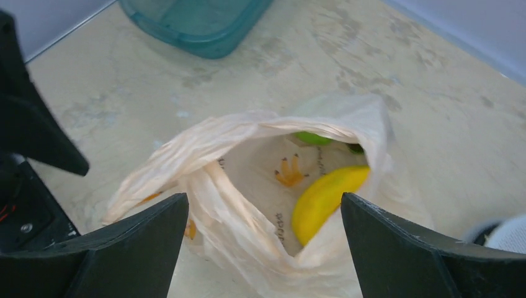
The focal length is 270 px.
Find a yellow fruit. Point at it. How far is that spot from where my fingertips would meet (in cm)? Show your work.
Where the fingertips would meet: pixel (264, 200), depth ~ 14.8 cm
Yellow fruit: pixel (318, 203), depth ~ 35.6 cm
Forward = object depth - fingertip depth = 35.6 - 14.8 = 20.8 cm
Right of the fingertips ~ 6.9 cm
Down from the fingertips ~ 4.0 cm
Distance = sqrt(forward**2 + right**2 + down**2) = sqrt(20.8**2 + 6.9**2 + 4.0**2) = 22.3 cm
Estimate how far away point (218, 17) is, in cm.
55.7
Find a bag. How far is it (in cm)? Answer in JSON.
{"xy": [244, 169], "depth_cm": 44.3}
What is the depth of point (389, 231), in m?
0.089
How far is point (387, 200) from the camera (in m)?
0.415
